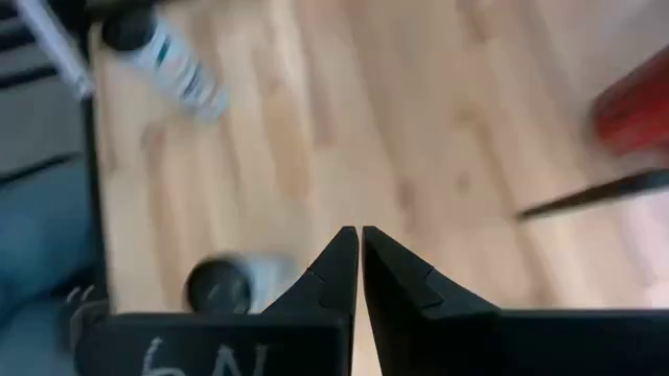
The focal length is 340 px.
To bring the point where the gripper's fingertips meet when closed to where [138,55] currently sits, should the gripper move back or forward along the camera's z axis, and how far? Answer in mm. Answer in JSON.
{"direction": "forward", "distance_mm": 191}

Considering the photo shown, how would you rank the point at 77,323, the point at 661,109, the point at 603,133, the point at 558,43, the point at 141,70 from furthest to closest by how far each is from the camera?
the point at 558,43
the point at 77,323
the point at 141,70
the point at 603,133
the point at 661,109

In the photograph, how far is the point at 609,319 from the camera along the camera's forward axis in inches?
1.39

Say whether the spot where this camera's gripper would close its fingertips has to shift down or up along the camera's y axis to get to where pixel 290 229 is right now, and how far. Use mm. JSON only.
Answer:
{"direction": "down", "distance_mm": 34}

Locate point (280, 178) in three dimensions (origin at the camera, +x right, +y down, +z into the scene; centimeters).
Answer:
(-6.4, -0.8, 41.9)

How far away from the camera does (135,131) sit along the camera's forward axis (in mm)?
458

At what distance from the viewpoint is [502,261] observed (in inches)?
14.48

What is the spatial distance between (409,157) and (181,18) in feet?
1.250

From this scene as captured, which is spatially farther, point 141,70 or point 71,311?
point 71,311

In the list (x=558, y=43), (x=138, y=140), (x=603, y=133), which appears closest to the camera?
(x=603, y=133)

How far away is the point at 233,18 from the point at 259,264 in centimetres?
37.0

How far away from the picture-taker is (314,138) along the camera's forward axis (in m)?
0.424

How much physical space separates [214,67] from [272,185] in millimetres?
188

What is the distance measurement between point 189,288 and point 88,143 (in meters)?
0.339

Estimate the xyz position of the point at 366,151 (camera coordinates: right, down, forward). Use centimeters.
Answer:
(4.1, -4.0, 41.2)

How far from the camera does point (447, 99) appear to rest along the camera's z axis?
41.2cm

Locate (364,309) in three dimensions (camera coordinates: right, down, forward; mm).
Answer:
(35, 139, 378)

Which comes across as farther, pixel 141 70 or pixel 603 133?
pixel 141 70

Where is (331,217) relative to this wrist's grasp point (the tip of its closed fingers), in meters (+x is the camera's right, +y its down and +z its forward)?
(-0.011, 0.020, 0.292)

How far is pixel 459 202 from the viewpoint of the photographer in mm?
386

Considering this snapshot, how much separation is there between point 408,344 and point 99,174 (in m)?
0.509

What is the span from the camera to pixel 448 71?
0.418 metres

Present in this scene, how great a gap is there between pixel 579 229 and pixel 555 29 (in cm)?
24.3

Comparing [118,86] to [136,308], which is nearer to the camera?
[136,308]

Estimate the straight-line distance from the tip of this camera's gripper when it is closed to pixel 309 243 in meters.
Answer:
0.296

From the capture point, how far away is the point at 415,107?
41.5cm

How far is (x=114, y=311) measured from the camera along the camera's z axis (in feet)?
1.347
